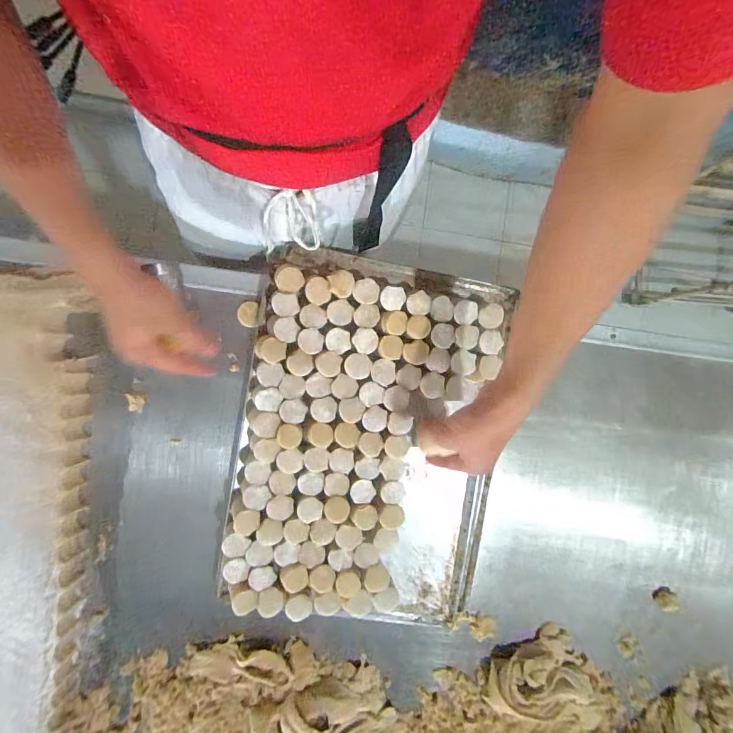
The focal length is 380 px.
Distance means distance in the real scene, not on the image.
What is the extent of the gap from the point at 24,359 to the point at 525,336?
55.9 centimetres

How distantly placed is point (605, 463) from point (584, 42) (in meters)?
1.042

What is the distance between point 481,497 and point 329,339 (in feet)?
1.005

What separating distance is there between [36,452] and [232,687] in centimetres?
39.4

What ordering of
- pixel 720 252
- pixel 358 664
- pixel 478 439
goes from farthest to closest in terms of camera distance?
pixel 720 252 > pixel 358 664 > pixel 478 439

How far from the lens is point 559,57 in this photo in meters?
0.984

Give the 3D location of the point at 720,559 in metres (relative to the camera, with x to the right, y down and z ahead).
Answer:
(0.550, 0.300, 0.586)

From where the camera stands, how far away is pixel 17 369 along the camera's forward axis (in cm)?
44.5

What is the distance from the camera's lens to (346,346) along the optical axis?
1.570 feet

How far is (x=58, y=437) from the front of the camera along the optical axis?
0.457 metres

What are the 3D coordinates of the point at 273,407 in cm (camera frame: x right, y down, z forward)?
(-11.5, 5.0, 46.7)

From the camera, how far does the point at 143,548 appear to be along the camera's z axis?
19.95 inches

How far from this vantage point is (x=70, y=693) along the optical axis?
0.481 m

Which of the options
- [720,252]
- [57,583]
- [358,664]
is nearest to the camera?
[57,583]

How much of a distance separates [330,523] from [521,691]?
356 millimetres

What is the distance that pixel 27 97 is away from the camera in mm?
289

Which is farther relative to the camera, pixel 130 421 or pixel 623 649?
pixel 623 649

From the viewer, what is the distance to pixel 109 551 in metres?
0.500

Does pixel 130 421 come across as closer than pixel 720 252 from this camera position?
Yes

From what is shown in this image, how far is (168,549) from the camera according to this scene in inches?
20.19

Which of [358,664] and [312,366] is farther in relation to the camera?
[358,664]

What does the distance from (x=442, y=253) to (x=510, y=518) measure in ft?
3.251

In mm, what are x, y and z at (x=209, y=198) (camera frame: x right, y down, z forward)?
(-183, -195, 439)
